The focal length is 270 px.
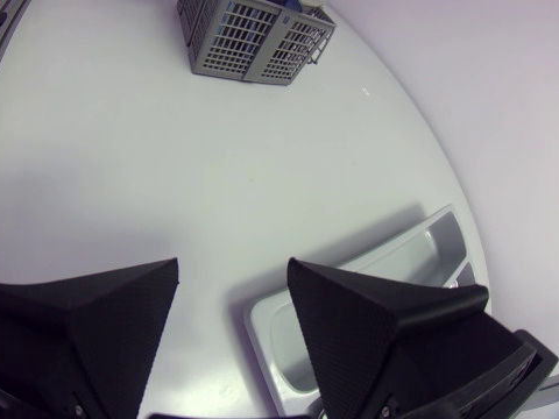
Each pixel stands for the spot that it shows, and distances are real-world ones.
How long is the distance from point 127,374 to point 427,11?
88.8 cm

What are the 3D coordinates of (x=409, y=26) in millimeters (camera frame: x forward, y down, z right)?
(569, -517, 409)

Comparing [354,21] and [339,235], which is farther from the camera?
[354,21]

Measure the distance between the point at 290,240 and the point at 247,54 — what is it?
0.209 m

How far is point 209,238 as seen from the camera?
0.209 meters

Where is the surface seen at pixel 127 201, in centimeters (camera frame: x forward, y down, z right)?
(18.4, -0.5, -11.9)

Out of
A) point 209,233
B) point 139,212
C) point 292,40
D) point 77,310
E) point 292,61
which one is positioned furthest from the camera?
point 292,61

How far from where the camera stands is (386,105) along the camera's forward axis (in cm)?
50.7

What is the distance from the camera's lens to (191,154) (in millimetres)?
230

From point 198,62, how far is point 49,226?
0.228 meters

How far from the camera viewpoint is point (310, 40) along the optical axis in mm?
268

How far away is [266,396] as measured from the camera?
0.179 meters

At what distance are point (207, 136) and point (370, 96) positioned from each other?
1.274 feet

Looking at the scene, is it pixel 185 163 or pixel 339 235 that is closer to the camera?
pixel 185 163

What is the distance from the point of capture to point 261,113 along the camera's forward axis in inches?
11.76

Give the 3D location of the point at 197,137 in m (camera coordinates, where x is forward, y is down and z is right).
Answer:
(0.240, -0.069, -0.078)

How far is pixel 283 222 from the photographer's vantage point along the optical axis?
9.92 inches

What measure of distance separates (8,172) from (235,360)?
0.247 metres

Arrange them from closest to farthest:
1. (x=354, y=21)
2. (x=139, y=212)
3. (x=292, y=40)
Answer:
(x=139, y=212)
(x=292, y=40)
(x=354, y=21)

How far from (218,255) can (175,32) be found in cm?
31.4

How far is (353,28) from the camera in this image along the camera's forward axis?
711 mm

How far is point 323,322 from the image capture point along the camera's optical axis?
79 millimetres
